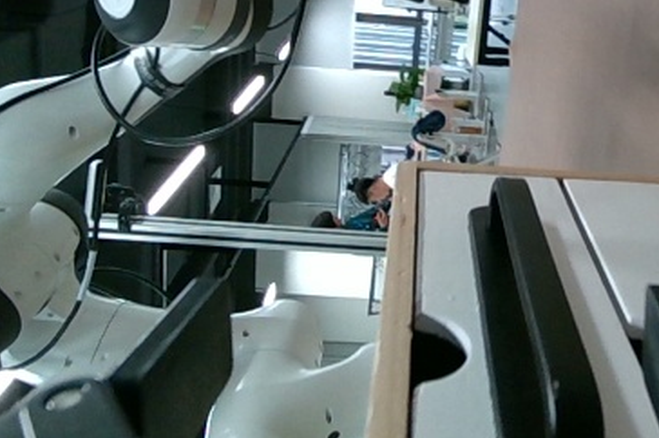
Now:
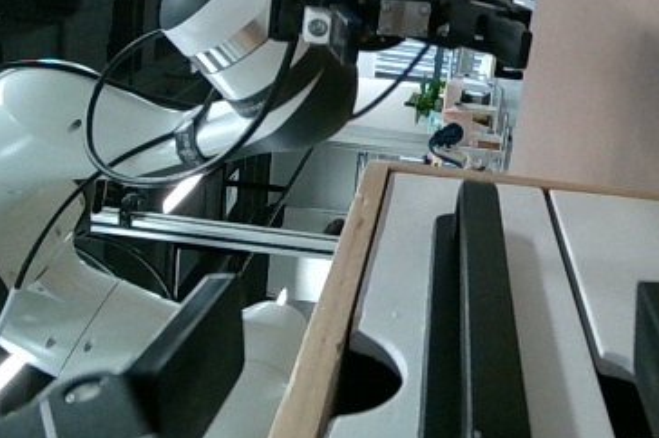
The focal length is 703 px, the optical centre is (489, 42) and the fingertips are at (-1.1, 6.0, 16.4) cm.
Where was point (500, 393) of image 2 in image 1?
[568, 351]
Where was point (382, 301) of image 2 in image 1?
[437, 286]
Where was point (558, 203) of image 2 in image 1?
[573, 191]
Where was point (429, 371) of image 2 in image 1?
[491, 342]
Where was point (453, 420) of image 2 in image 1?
[526, 378]
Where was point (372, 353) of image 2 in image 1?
[435, 331]
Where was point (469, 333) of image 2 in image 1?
[532, 308]
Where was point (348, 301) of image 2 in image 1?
[408, 288]
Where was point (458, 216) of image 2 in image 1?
[496, 210]
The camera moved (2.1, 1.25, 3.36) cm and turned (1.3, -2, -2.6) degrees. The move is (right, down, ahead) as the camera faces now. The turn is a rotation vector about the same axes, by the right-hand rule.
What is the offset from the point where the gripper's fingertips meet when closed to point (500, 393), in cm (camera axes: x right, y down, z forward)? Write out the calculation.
In image 1: (568, 351)
Lens distortion: small
Corrected for the turn = (568, 351) rotated by (-1.3, 2, 2.6) degrees = (579, 375)
Parallax in x = 579 - 500 = 79 px
Pixels from centre = 579 - 489 = 90 px
Depth = (focal length · move right - pixels from centre · move ahead) / parallax = (703 · 2.1 - 90 · 3.36) / 79 = (1476.3 - 302.4) / 79 = 1173.9 / 79 = 14.9 cm
Right of the camera = (x - centre x) · depth / focal length = (500 - 489) · 14.9 / 703 = 0.2 cm
Down from the camera = (y - centre y) · depth / focal length = (393 - 42) · 14.9 / 703 = 7.4 cm
From the fingertips = (right, down, depth) - fingertips = (0.2, 7.4, 14.9) - (-1.1, 6.0, 16.4) = (1.3, 1.4, -1.5) cm
Between the fingers? maybe
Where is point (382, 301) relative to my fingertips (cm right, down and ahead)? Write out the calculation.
In image 1: (437, 286)
Lens distortion: small
Corrected for the turn = (437, 286) rotated by (-1.3, 2, 2.6) degrees = (450, 301)
Parallax in x = 450 - 382 = 68 px
Pixels from centre = 450 - 489 = -39 px
Depth = (focal length · move right - pixels from centre · move ahead) / parallax = (703 · 2.1 - (-39) · 3.36) / 68 = (1476.3 - (-131.04)) / 68 = 1607.34 / 68 = 23.6 cm
Right of the camera = (x - centre x) · depth / focal length = (382 - 489) · 23.6 / 703 = -3.6 cm
Down from the camera = (y - centre y) · depth / focal length = (301 - 42) · 23.6 / 703 = 8.7 cm
From the fingertips = (right, down, depth) - fingertips = (-3.6, 8.7, 23.6) - (-1.1, 6.0, 16.4) = (-2.5, 2.7, 7.2) cm
Between the fingers? no
